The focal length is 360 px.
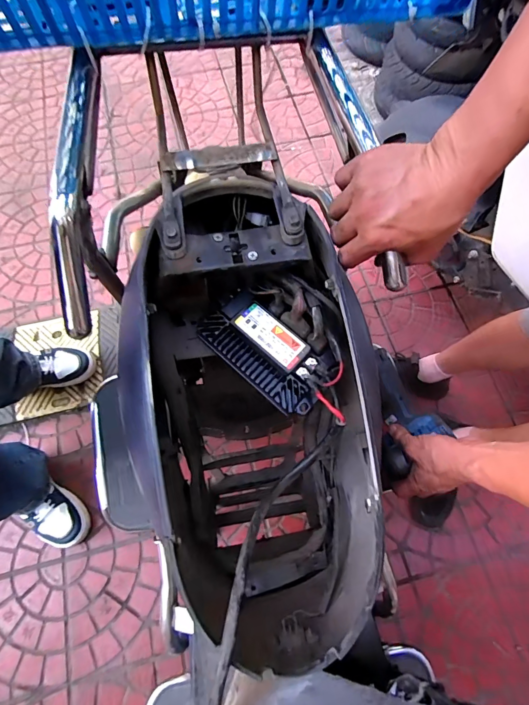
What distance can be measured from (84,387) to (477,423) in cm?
109.6

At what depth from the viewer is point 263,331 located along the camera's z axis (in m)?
0.424

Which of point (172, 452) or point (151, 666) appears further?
point (151, 666)

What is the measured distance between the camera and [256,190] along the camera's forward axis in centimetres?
39.9

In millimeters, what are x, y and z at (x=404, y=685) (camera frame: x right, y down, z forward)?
(145, 346, 378)

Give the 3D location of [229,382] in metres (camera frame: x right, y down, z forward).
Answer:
(-0.055, 0.047, 0.570)

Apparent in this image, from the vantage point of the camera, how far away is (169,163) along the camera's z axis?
39.5 cm

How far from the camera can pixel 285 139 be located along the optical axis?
55.85 inches

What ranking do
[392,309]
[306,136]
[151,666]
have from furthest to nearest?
1. [306,136]
2. [392,309]
3. [151,666]

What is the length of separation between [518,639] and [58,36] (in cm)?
134.2

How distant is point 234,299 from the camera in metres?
0.440

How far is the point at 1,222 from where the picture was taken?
50.88 inches

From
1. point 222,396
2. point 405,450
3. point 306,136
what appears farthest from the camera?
point 306,136

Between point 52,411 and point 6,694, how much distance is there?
626mm

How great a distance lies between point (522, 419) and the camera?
1001mm

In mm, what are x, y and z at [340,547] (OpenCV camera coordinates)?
(105, 268, 500)

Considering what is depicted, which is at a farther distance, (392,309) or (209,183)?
(392,309)

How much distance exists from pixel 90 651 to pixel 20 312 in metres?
0.946

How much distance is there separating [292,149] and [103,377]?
1.074m

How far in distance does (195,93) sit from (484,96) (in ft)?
5.178

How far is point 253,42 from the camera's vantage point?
1.283ft

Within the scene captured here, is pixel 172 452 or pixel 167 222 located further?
pixel 172 452

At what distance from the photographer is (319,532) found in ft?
1.694
